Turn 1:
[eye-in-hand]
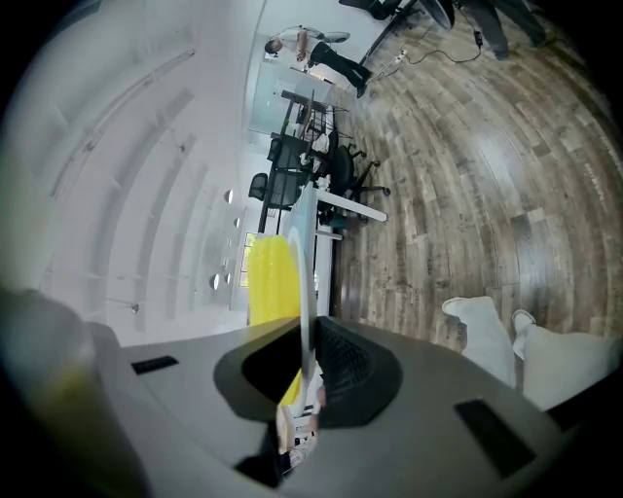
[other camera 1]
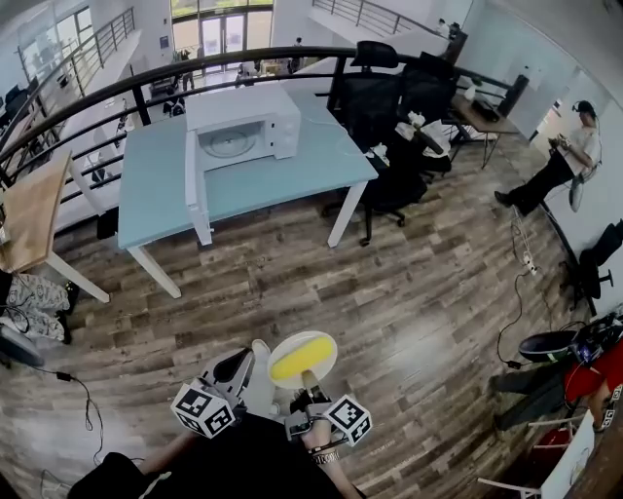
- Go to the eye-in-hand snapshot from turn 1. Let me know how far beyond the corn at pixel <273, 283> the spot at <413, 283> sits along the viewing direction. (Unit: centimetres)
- Around 79 cm
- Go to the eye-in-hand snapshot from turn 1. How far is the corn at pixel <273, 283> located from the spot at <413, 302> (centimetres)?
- Around 111 cm
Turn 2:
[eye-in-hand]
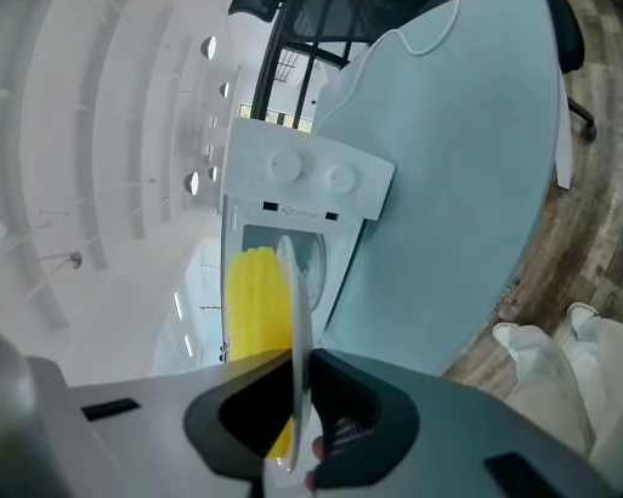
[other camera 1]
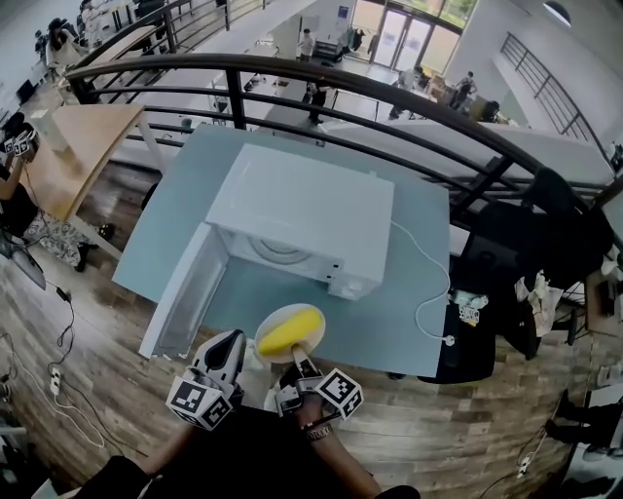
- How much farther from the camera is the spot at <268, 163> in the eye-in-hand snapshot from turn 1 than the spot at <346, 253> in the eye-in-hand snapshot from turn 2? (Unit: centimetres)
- 447 cm
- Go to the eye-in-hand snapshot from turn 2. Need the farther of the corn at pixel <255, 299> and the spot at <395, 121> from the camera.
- The spot at <395, 121>
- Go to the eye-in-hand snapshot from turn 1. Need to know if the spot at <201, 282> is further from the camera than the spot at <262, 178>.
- Yes
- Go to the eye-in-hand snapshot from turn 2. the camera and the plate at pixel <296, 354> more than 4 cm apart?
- Yes
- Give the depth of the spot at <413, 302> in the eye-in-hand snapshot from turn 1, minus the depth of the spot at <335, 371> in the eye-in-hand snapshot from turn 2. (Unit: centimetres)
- 79 cm
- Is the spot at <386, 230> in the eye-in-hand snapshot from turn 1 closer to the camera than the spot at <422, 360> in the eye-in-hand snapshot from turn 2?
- No
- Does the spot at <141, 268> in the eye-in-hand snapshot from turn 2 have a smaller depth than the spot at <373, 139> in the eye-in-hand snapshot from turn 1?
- No
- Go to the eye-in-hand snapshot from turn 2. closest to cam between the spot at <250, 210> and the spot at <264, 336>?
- The spot at <264, 336>
